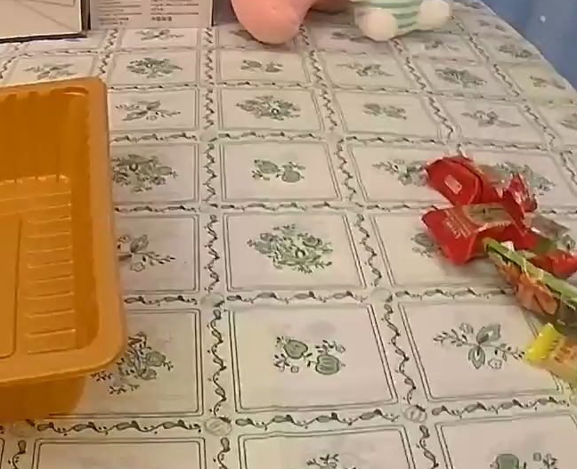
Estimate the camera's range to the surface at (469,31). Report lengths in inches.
About 30.7 inches.
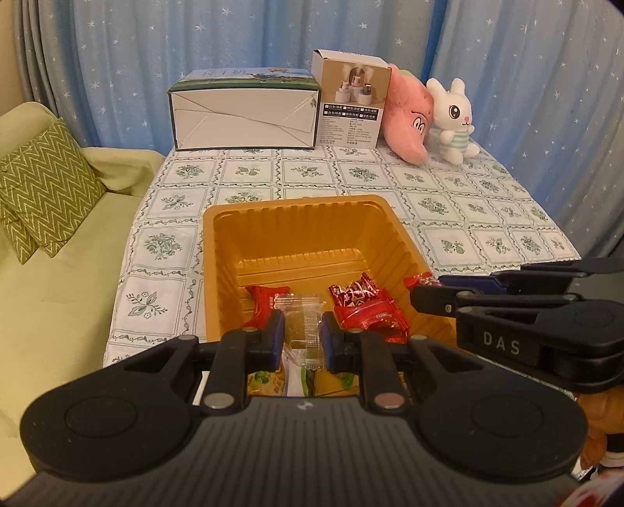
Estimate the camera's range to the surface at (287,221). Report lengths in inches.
About 13.0 inches.
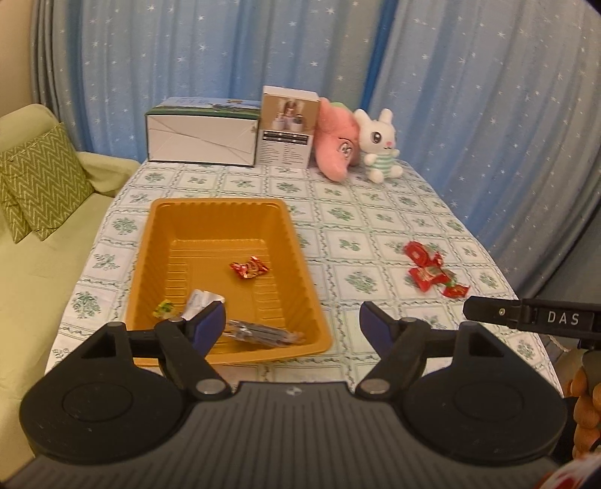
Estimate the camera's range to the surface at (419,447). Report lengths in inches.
About 1.5 inches.
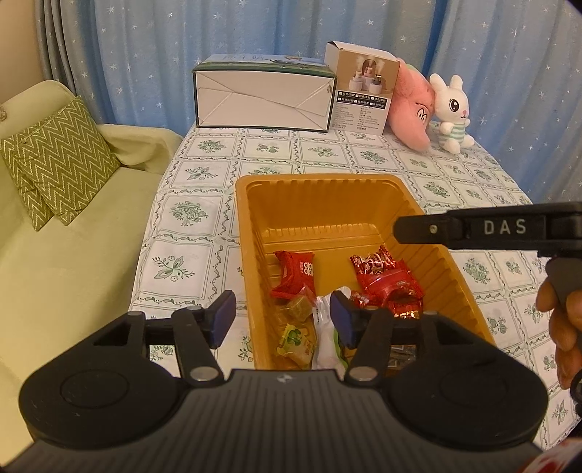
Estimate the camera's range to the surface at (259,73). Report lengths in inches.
About 17.7 inches.
